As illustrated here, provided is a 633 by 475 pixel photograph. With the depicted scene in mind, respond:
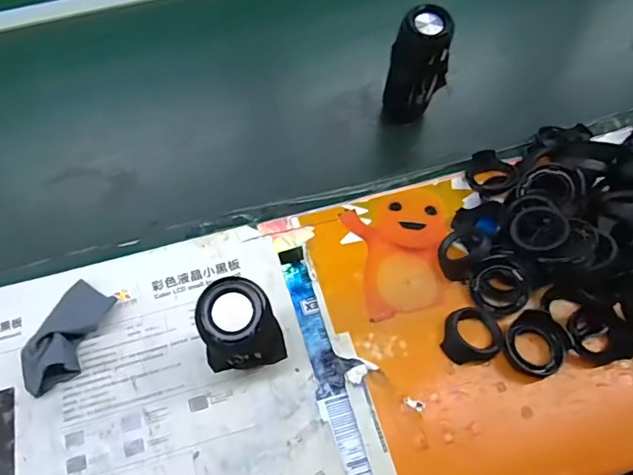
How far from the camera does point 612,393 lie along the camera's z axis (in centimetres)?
49.6

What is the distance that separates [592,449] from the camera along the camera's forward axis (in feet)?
1.537

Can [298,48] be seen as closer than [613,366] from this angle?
No

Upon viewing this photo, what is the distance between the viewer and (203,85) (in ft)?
3.239

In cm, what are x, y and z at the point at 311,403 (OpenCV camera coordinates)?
(-0.6, 17.6, 48.1)

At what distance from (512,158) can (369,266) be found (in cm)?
25.0

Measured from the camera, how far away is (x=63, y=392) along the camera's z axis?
1.565 feet

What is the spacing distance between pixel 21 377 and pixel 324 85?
77.2 cm

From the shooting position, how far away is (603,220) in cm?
52.4

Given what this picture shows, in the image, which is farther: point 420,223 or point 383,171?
point 383,171

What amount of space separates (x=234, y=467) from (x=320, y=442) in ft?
0.296

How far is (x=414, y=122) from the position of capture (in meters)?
0.699

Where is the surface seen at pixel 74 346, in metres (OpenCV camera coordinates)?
(-0.274, 0.123, 0.499)

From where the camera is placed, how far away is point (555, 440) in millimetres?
472

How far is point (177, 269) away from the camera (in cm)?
55.8

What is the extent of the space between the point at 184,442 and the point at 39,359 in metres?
0.179

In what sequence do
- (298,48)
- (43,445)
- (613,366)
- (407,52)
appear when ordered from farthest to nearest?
(298,48), (407,52), (613,366), (43,445)

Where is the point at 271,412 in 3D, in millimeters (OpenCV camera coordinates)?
(-48, 184, 475)

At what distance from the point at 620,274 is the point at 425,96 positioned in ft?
1.065

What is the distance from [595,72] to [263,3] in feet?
2.044

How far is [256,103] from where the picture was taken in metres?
1.014

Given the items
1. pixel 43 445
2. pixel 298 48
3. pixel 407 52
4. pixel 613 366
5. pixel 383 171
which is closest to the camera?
pixel 43 445

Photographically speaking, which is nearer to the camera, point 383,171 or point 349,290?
point 349,290
